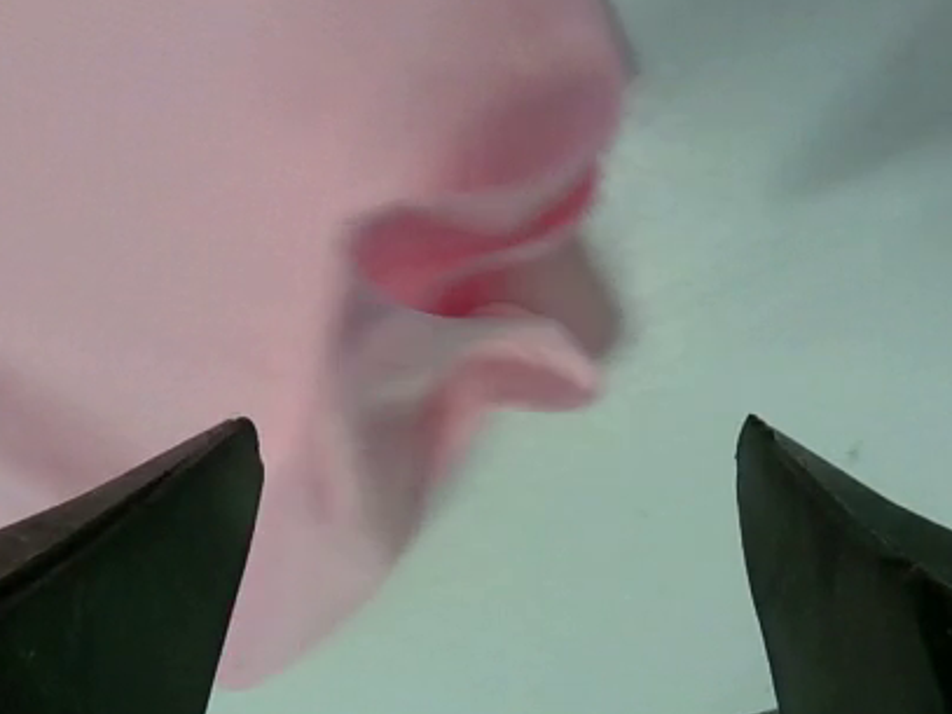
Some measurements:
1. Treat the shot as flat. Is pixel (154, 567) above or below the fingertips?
Below
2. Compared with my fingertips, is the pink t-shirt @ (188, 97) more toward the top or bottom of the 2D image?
Top
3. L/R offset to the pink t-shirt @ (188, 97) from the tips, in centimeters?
left: 6.0
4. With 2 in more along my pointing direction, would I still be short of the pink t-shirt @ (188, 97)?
Yes
